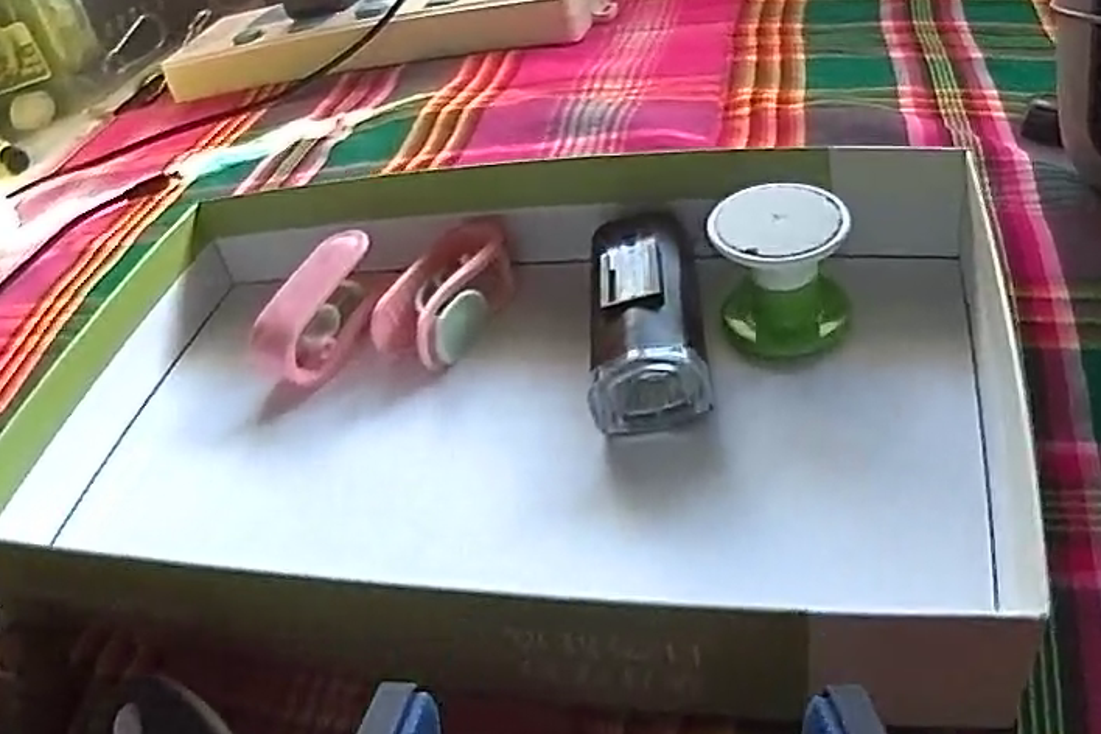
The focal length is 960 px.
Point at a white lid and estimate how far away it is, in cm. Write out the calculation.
Position in the image: (778, 221)
Edges: (708, 224), (849, 224)
Apparent size = 849 - 708 = 141 px
Physical size: about 3.4 cm
Distance = focal length * physical size / apparent size = 960 * 3.4 / 141 = 23.1 cm
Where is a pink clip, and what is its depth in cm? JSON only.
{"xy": [311, 327], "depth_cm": 26.2}
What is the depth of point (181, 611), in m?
0.183
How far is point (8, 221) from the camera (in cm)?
39.9
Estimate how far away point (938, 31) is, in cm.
37.2
